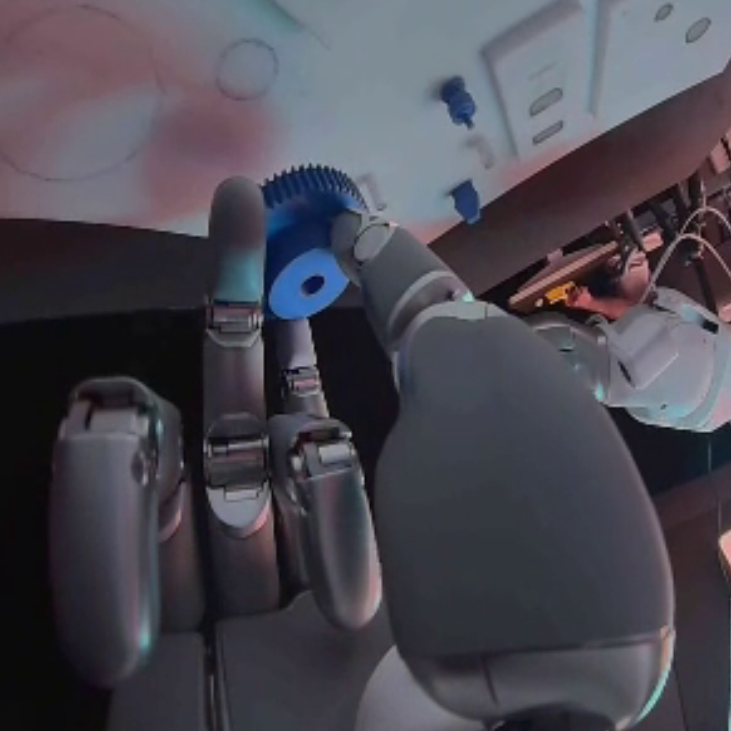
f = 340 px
farther target (pixel x=388, y=134, pixel x=521, y=61) ... pixel x=388, y=134
closest between pixel x=553, y=179 and pixel x=322, y=69 ... pixel x=322, y=69
pixel x=528, y=285 depth (from camera) (cm) ... 149.3
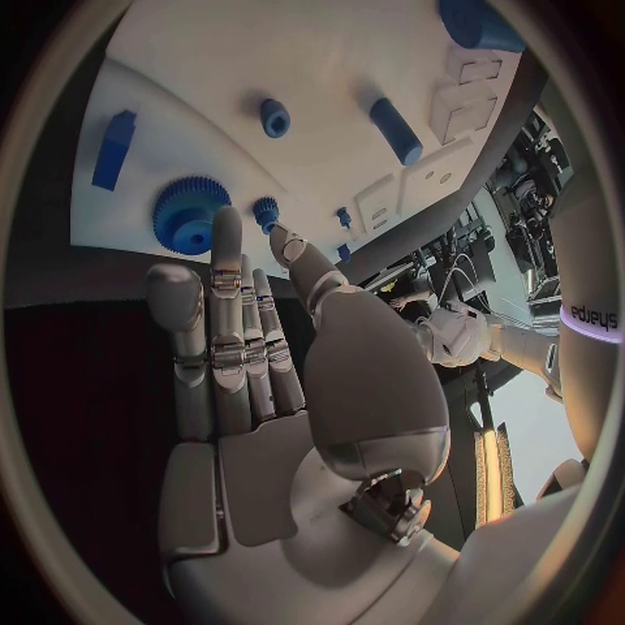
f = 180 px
farther target (the toothed blue gear at pixel x=190, y=212, pixel x=310, y=197) ... pixel x=310, y=197
closest between pixel x=357, y=214 and pixel x=318, y=139 ... pixel x=318, y=139
pixel x=376, y=253 depth (from camera) (cm) ... 43.1
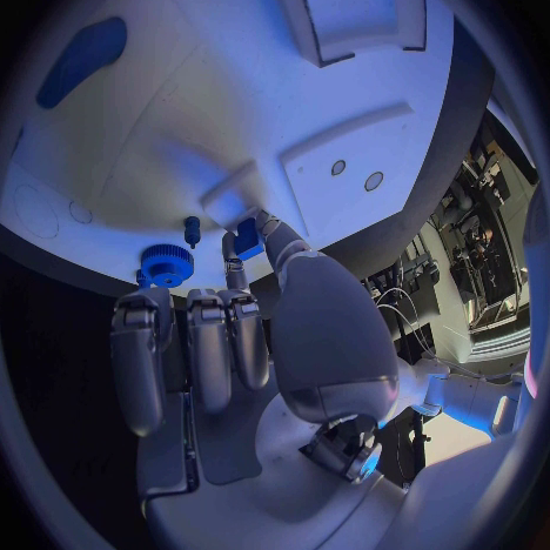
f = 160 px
farther target (pixel x=265, y=121, the ridged round gear at pixel x=167, y=266) ... ridged round gear at pixel x=167, y=266
closest between pixel x=256, y=162 and pixel x=406, y=208 ... pixel x=256, y=162
pixel x=175, y=283 depth (from camera) (cm) ... 16.1
